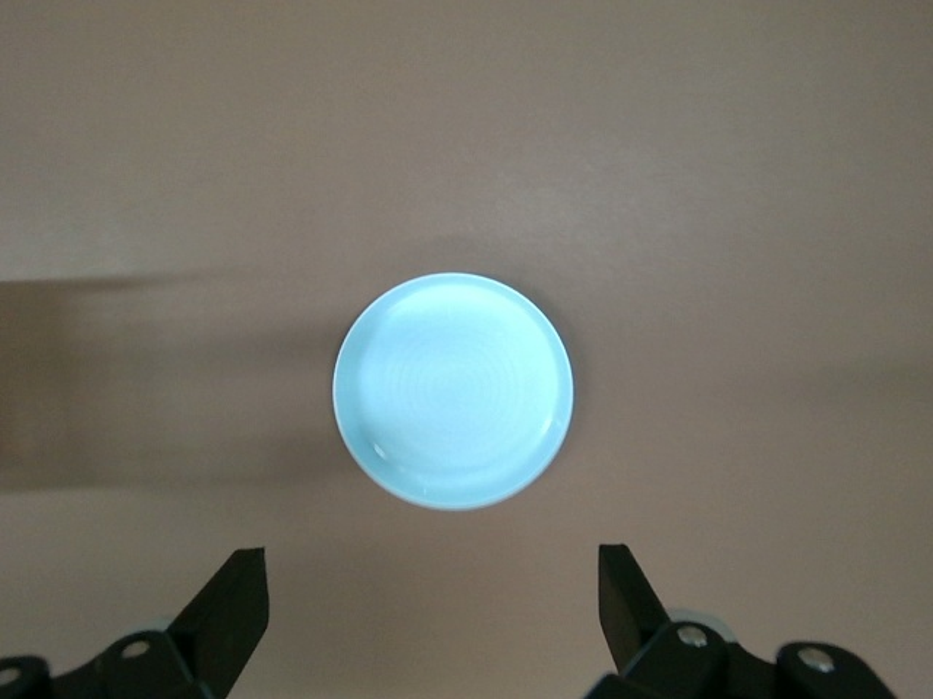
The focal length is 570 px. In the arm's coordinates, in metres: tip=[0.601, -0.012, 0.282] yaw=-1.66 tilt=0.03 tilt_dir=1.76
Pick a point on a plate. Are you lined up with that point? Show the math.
Plate: at (454, 392)
Spot straight below the gripper: (463, 383)
Error right in the picture ≈ -0.007 m
Error up in the picture ≈ -0.008 m
Picture right, in the arm's axes = (cos(yaw), sin(yaw)) = (cos(-1.66), sin(-1.66)) = (-0.089, -0.996)
Picture up, in the arm's axes = (-sin(yaw), cos(yaw)) = (0.996, -0.089)
Move = error right * picture right + error up * picture up = -0.007 * (-0.089, -0.996) + (-0.008) * (0.996, -0.089) = (-0.007, 0.008) m
New position = tip + move = (0.601, -0.012) + (-0.007, 0.008) = (0.594, -0.004) m
Length of the move = sqrt((-0.007)^2 + 0.008^2) = 0.011 m
Lined up (within 0.02 m)? 0.011 < 0.02, so yes
